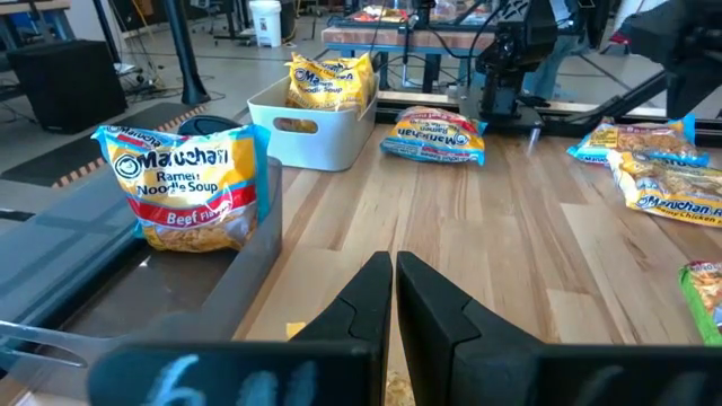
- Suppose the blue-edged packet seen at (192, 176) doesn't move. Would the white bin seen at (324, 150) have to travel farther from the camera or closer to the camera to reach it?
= closer
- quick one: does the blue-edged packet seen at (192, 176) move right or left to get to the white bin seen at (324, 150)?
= right
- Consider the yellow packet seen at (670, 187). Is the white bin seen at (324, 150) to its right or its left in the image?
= left
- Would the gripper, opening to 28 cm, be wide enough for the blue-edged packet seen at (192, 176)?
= Yep.
